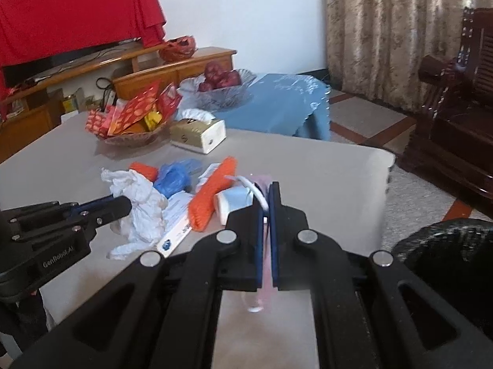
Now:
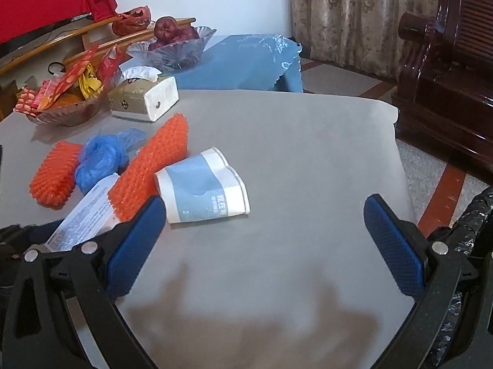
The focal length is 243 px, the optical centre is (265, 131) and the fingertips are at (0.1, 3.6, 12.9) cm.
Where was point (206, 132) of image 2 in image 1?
[248, 167]
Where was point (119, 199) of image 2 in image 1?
[194, 212]
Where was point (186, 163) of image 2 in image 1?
[236, 189]
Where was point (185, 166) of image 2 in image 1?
[235, 191]
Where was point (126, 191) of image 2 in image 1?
[199, 207]
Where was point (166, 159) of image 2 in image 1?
[223, 186]
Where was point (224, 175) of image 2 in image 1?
[260, 198]
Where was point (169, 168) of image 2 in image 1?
[225, 192]
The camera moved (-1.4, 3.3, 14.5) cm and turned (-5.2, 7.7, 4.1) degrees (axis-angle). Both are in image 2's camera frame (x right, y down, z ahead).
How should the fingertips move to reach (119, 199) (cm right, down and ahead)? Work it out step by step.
Match in image 1: (194, 212)
Lens distortion: too large to triangulate
Estimated depth: about 16.6 cm
Right of the camera: about -11.8 cm
Down from the camera: about 5.5 cm
Offset = (right, down, depth) - fingertips = (-11.8, 5.5, 16.6) - (0.1, 3.6, 12.9) = (-11.9, 1.9, 3.7) cm
Would the fingertips close on that exact spot? no
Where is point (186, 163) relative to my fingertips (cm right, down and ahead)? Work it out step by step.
Match in image 1: (236, 189)
Lens distortion: too large to triangulate
Estimated depth: about 22.9 cm
Right of the camera: about -7.7 cm
Down from the camera: about 3.1 cm
Offset = (right, down, depth) - fingertips = (-7.7, 3.1, 22.9) - (0.1, 3.6, 12.9) = (-7.8, -0.5, 10.0) cm
Would the fingertips close on that exact spot? no
